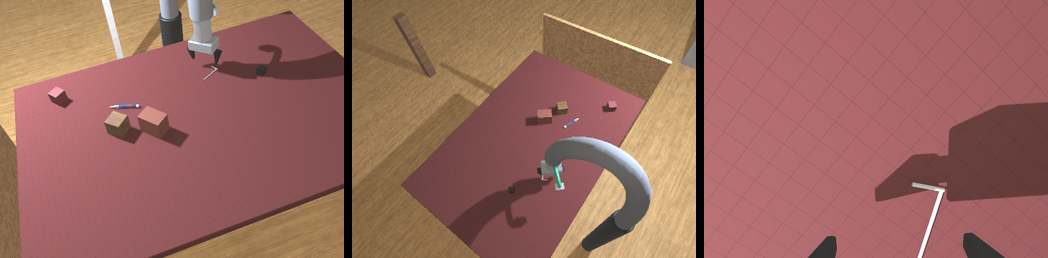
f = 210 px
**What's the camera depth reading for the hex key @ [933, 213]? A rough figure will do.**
16 centimetres

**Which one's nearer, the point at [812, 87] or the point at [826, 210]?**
The point at [812, 87]

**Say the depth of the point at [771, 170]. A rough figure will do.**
15 centimetres

